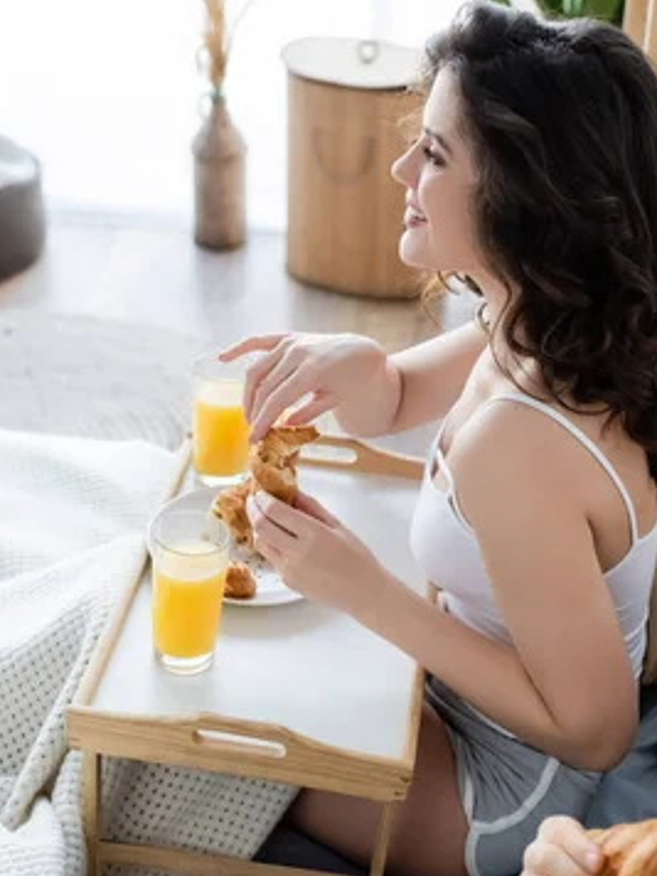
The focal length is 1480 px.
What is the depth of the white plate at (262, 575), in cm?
147.9
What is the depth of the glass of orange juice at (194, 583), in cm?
132.7
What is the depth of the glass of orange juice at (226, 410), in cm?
164.6
